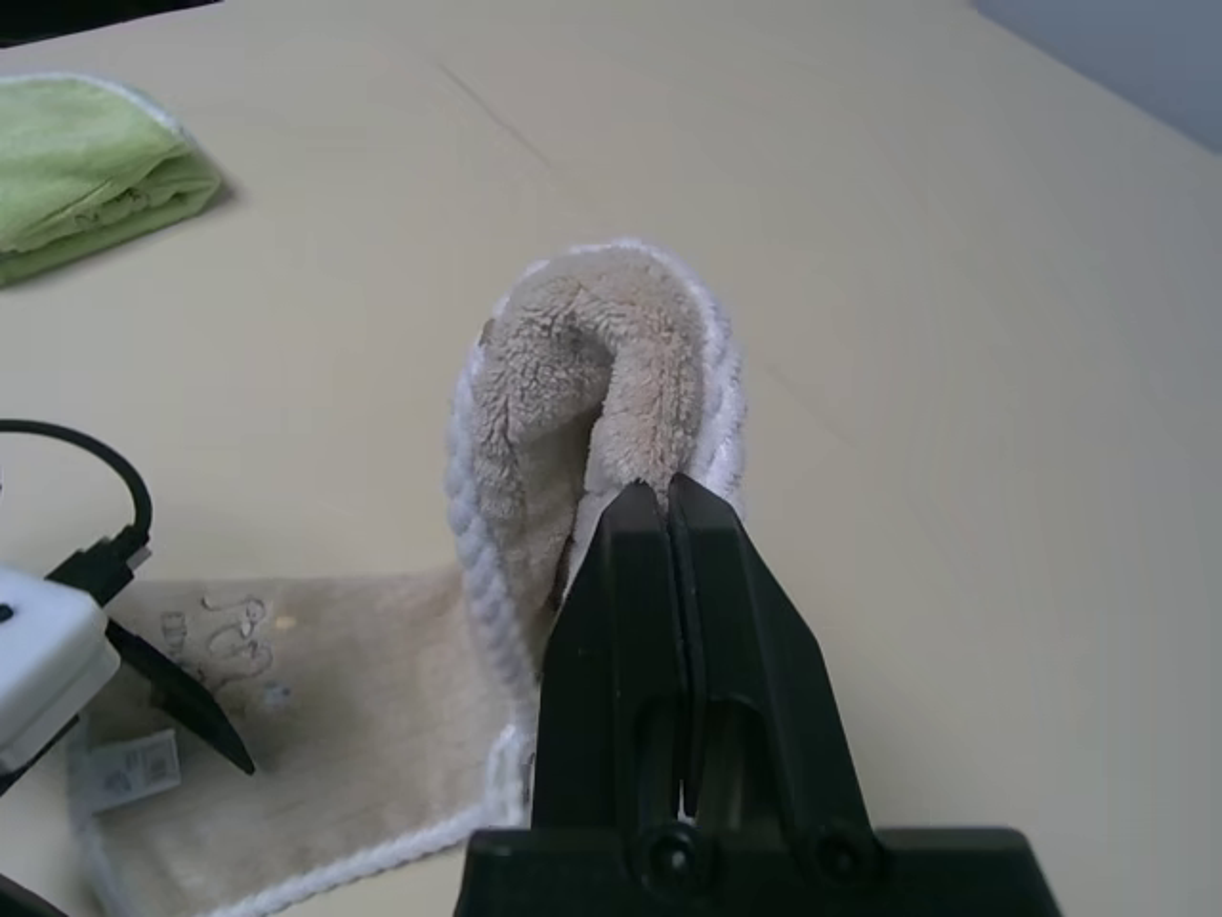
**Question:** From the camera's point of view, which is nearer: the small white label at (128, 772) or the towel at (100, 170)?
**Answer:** small white label

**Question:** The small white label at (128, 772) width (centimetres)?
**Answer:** 1.9

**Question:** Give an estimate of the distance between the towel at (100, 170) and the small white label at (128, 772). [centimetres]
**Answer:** 28.3

